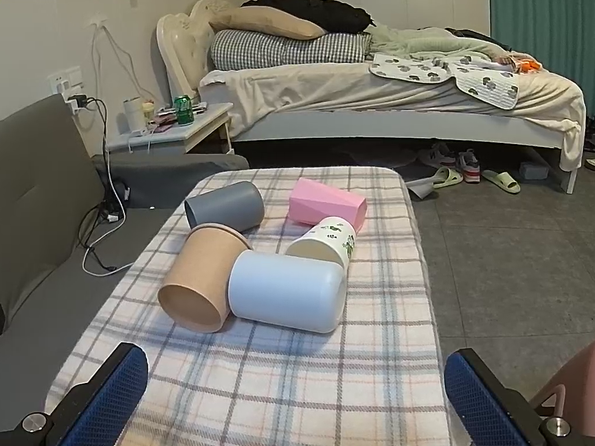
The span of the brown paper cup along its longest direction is 116 millimetres.
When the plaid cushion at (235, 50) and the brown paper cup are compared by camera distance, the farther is the plaid cushion.
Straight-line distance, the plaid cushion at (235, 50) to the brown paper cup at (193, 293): 1751 millimetres.
